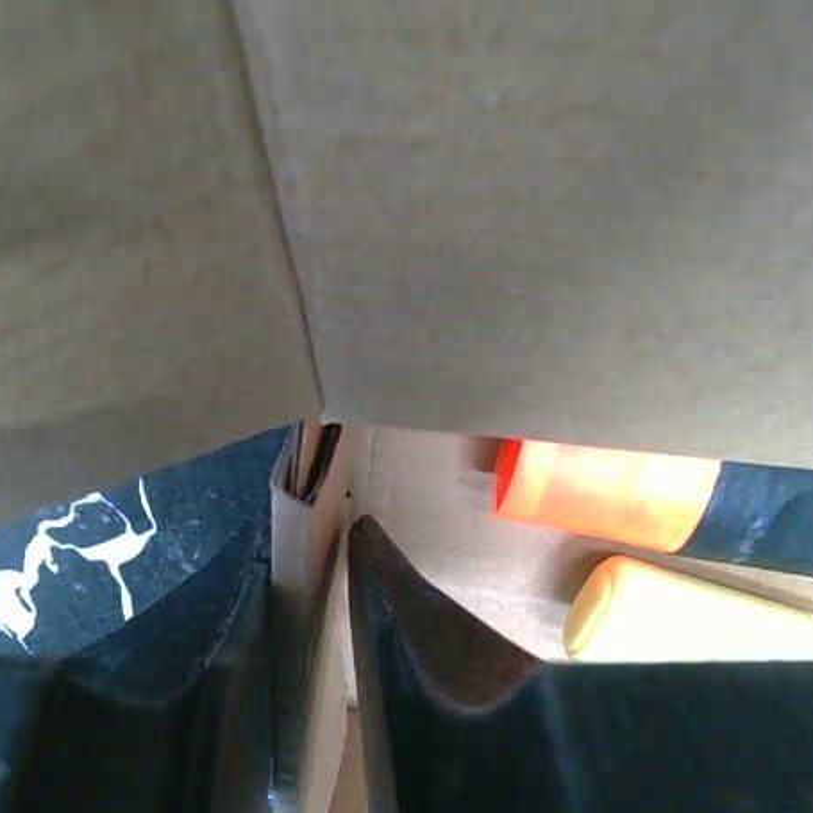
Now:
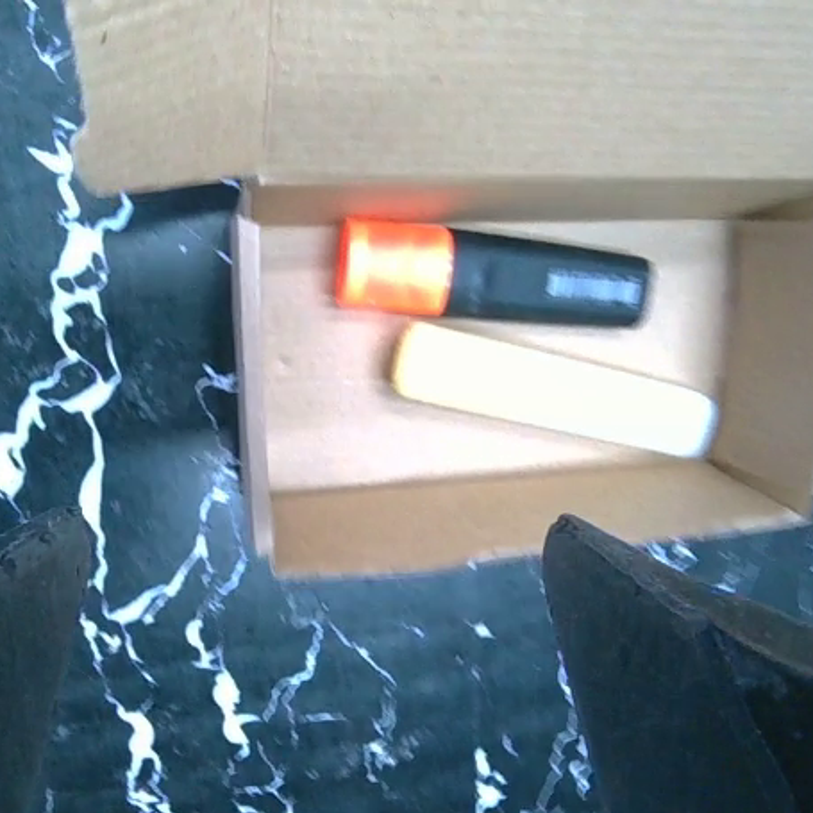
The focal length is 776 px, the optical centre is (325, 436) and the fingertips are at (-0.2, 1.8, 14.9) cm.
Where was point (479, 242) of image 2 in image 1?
[780, 472]
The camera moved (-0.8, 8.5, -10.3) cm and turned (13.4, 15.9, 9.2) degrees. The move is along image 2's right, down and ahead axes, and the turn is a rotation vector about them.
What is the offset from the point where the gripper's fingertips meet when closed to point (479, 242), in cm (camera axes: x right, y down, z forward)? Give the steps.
In image 1: (780, 472)
Lens distortion: small
With the camera's turn undone = (780, 472) rotated by (-13.4, -15.9, -9.2) degrees = (547, 593)
Disparity in y = 593 − 242 = 351 px
Pixels from centre = 593 − 436 = 157 px
Depth = (focal length × move down − pixels from centre × move ahead) / disparity = (776 × 8.5 − 157 × (-10.3)) / 351 = (6596 − (-1617.1)) / 351 = 8213.1 / 351 = 23.4 cm
Right of the camera = (x − centre x) × depth / focal length = (479 − 325) × 23.4 / 776 = 4.6 cm
Down from the camera = (y − centre y) × depth / focal length = (242 − 436) × 23.4 / 776 = -5.8 cm
From the fingertips = (right, down, depth) − fingertips = (4.6, -5.8, 23.4) − (-0.2, 1.8, 14.9) = (4.8, -7.6, 8.5) cm
Between the fingers? no
